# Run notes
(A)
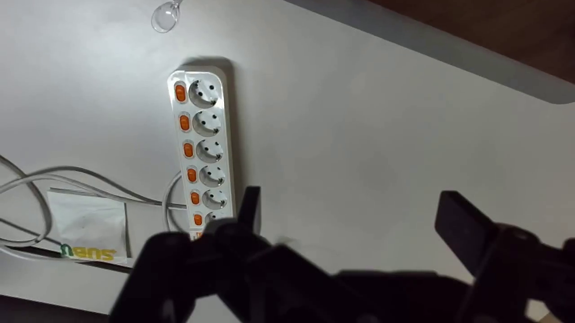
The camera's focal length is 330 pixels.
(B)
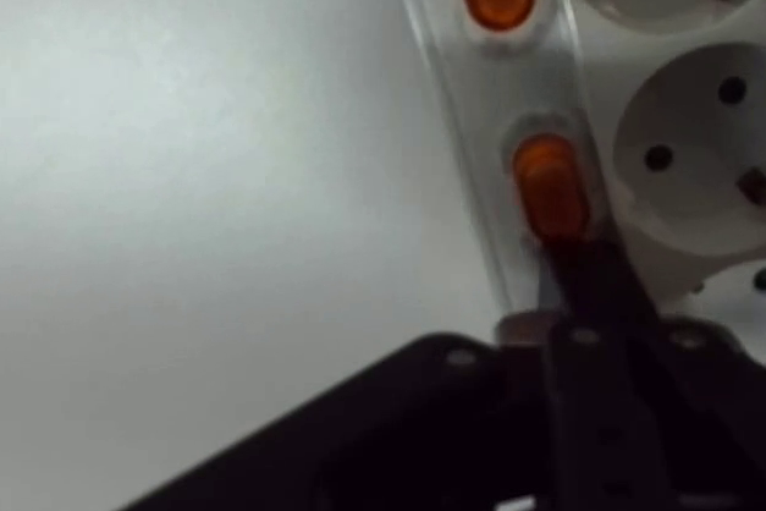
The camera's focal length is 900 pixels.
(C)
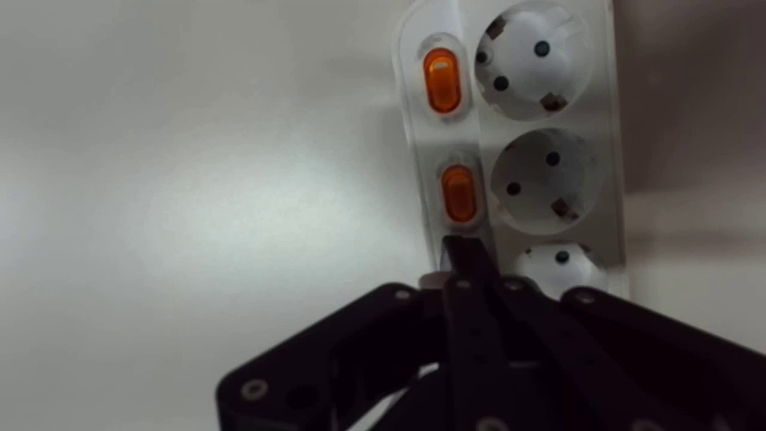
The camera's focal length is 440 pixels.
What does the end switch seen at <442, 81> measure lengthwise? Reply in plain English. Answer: The span of the end switch seen at <442, 81> along its longest direction is 0.023 m.
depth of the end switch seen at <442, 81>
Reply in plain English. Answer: The scene depth at the end switch seen at <442, 81> is 0.156 m.
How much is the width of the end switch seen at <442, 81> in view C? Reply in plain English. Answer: From the image, the width of the end switch seen at <442, 81> in view C is estimated at 0.012 m.
